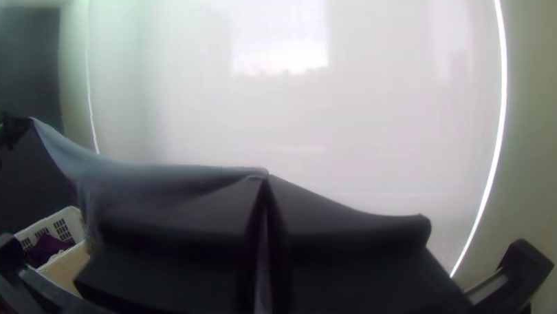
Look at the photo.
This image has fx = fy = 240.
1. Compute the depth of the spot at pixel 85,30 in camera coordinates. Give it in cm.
86 centimetres.
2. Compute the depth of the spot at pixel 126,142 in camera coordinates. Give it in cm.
97 centimetres.
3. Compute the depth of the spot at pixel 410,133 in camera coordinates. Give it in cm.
64 centimetres.
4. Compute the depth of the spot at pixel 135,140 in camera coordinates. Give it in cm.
94 centimetres.
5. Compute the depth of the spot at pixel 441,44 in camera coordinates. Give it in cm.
52 centimetres.
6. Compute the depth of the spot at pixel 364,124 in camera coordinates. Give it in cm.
67 centimetres.
